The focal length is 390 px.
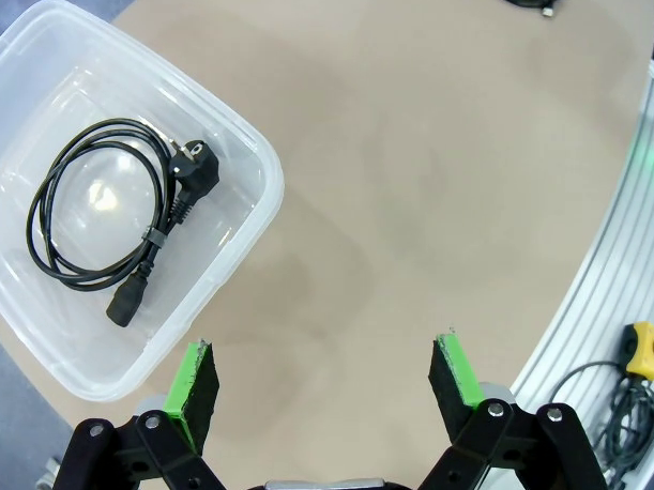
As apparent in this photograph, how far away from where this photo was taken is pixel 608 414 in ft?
1.548

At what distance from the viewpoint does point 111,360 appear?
313mm

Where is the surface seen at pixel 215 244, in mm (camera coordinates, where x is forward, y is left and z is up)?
(332, 98, 1)

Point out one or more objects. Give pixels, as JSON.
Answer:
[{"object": "cables", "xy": [60, 169]}]

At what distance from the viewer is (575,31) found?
402 millimetres

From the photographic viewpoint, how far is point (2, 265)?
0.315 meters

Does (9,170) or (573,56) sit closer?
(9,170)

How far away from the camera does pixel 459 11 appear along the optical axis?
0.390 meters

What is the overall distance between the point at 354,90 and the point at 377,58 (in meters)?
0.049

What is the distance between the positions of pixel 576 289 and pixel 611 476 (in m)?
0.342

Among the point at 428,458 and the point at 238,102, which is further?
the point at 238,102

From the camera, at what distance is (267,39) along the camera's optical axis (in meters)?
0.369

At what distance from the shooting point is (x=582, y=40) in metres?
0.401

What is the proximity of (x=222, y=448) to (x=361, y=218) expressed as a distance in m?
0.245

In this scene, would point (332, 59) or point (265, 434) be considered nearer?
point (265, 434)

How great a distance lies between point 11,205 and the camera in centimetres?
31.4

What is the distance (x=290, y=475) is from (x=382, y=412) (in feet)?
0.338

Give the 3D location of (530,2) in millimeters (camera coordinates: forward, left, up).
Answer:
(393, -270, 322)
